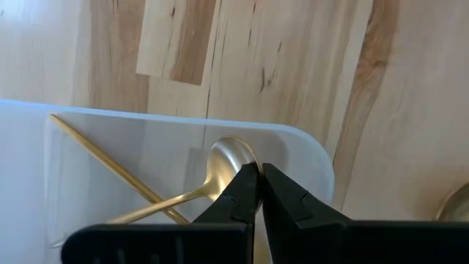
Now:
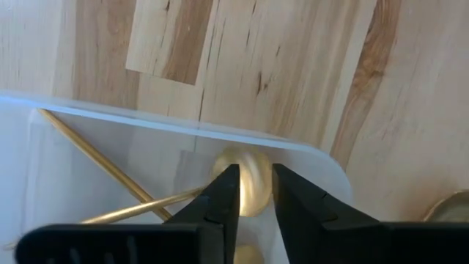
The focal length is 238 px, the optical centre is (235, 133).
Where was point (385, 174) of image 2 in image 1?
[396, 166]
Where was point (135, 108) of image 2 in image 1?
[146, 110]
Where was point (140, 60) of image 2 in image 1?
[149, 64]
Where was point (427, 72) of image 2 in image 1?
[433, 59]
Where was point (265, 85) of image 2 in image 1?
[269, 81]
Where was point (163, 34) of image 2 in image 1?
[169, 39]
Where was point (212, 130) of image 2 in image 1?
[219, 127]
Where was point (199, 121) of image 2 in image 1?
[206, 119]
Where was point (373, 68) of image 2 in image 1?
[376, 58]
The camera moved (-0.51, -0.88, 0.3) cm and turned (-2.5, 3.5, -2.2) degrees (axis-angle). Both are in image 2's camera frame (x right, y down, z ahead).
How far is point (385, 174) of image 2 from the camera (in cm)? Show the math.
Match in image 1: (396, 166)
Lens distortion: small
Corrected for the turn = (396, 166) rotated by (2.5, -3.5, 2.2) degrees = (374, 160)
Parallax in y = 160 - 174 = -14 px
Pixels from centre = 160 - 133 = 27 px
Depth = (focal length * move down - pixels from centre * move ahead) / parallax = (238 * (-0.88) - 27 * 0.3) / (-14) = (-209.44 - 8.1) / (-14) = -217.54 / (-14) = 15.5 cm
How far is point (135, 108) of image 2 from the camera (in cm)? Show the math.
Match in image 1: (146, 110)
Lens distortion: small
Corrected for the turn = (146, 110) rotated by (2.5, -3.5, 2.2) degrees = (130, 95)
Parallax in y = 95 - 108 = -13 px
Pixels from centre = 95 - 133 = -38 px
Depth = (focal length * move down - pixels from centre * move ahead) / parallax = (238 * (-0.88) - (-38) * 0.3) / (-13) = (-209.44 - (-11.4)) / (-13) = -198.04 / (-13) = 15.2 cm
